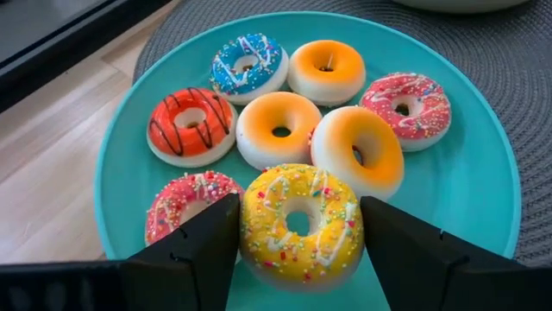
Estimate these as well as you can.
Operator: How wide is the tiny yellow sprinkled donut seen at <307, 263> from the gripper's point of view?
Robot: 4.1 cm
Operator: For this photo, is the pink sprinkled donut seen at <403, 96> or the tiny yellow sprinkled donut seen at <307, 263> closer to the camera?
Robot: The tiny yellow sprinkled donut
